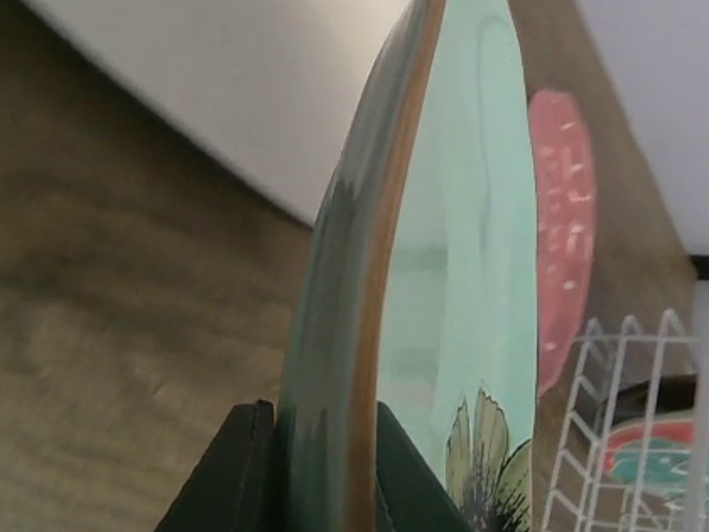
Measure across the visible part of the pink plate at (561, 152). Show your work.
Physical size ≈ 18.5 cm
Opposite edges: (560, 93), (568, 353)
Size in pixels = √((568 − 560)² + (353 − 93)²) = 260 px
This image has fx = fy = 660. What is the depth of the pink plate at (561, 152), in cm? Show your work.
Distance = focal length × physical size ÷ size in pixels = 660 × 18.5 ÷ 260 = 47.0 cm
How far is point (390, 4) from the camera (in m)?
0.33
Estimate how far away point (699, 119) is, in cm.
71.3
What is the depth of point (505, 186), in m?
0.19
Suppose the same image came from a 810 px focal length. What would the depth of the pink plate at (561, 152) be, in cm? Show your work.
Distance = focal length × physical size ÷ size in pixels = 810 × 18.5 ÷ 260 = 57.6 cm
